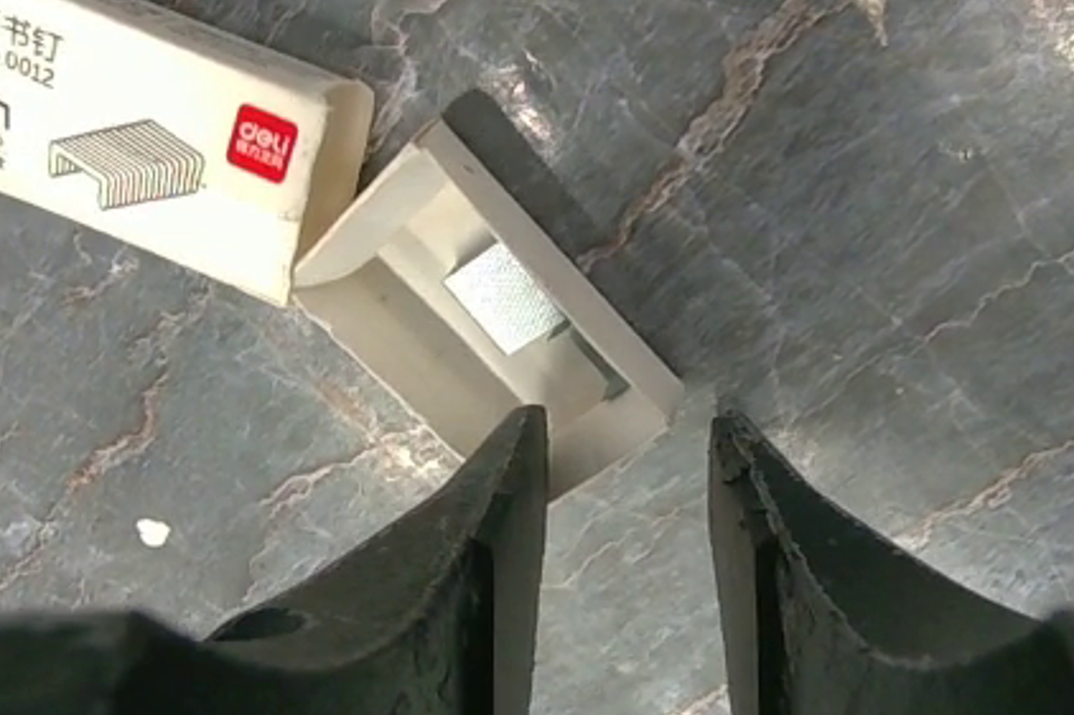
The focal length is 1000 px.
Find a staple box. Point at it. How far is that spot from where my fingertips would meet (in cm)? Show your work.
Where the fingertips would meet: pixel (625, 437), depth ≈ 14.9 cm
Staple box: pixel (148, 125), depth ≈ 13.0 cm
Ahead = object depth - fingertip depth = 13.0 - 14.9 = -1.9 cm
Right of the fingertips ≈ -6.2 cm
Down from the fingertips ≈ -4.3 cm
Straight-line distance = √(ahead² + right² + down²) = √((-1.9)² + (-6.2)² + (-4.3)²) = 7.8 cm
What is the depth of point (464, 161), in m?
0.141
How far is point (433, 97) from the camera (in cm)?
14.0
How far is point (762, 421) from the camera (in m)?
0.154
